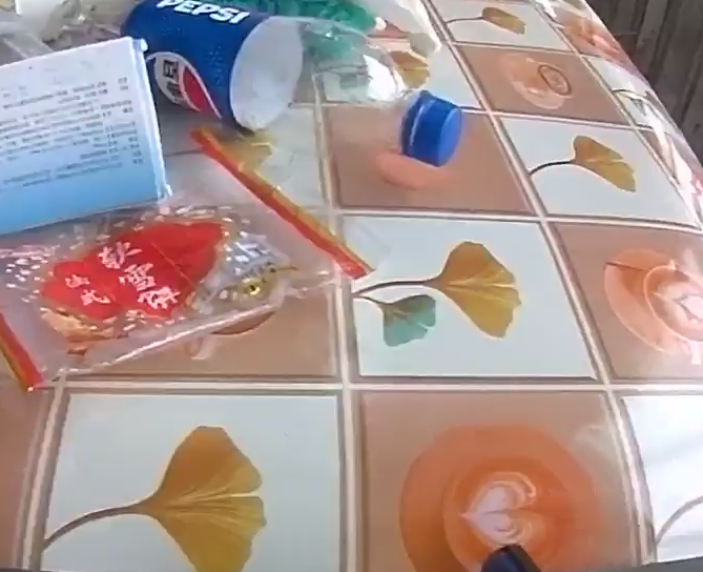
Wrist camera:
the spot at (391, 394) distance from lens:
9 inches.
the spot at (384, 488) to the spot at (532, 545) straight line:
2 inches.
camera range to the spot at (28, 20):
15 inches.
